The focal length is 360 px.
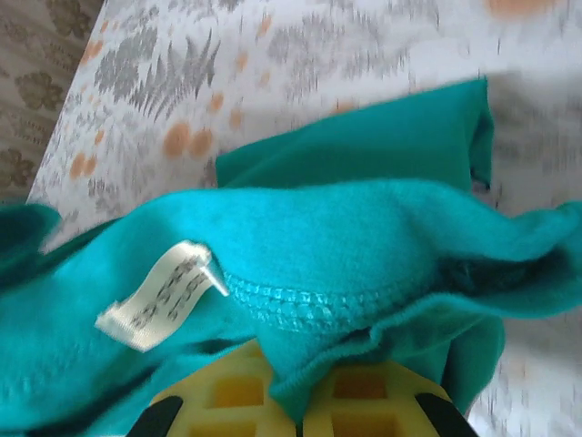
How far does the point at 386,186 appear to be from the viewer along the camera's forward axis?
0.215ft

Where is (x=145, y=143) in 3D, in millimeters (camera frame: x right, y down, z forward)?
(-157, -79, 375)

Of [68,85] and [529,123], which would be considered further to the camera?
[68,85]

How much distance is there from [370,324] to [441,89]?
0.164 m

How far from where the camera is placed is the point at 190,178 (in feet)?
1.029

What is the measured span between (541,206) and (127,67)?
0.478 m

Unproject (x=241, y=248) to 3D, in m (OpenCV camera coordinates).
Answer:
(-0.010, 0.006, 0.071)

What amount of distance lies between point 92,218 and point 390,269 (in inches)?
16.64

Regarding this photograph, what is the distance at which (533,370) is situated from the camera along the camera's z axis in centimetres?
14.3

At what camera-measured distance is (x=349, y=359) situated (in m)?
0.074

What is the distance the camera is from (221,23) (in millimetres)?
349

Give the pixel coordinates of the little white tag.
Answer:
(164,296)

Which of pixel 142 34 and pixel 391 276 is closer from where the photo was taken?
pixel 391 276

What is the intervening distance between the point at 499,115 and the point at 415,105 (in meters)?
0.041

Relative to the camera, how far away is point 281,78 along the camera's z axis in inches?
10.89

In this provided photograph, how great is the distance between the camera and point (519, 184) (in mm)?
163

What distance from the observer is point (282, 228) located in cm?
6.8

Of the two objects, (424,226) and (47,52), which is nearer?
(424,226)
